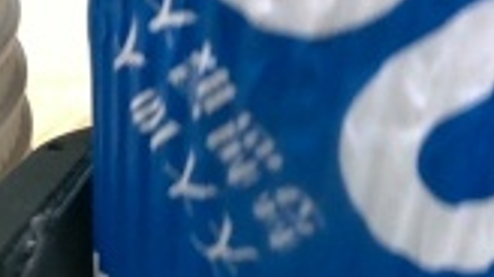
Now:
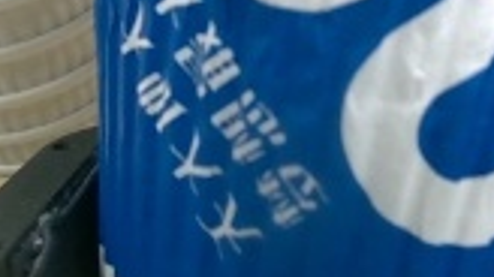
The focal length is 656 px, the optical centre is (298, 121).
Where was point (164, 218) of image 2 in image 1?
on the gripper
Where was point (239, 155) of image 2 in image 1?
moved
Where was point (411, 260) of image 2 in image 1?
moved
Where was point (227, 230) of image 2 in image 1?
moved
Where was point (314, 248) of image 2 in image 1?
moved
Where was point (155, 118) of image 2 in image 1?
moved
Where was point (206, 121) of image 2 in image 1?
moved
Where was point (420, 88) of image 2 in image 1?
moved
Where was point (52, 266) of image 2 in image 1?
on the gripper
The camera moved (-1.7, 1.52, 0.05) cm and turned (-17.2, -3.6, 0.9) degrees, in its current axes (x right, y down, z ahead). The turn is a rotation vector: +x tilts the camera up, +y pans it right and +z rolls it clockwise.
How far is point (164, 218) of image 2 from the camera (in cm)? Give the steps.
Match in image 1: it moves with the camera, so can't triangulate
Estimated depth ~ 6.0 cm
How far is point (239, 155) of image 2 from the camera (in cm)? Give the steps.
Match in image 1: it moved, so can't triangulate
Estimated depth ~ 5.5 cm
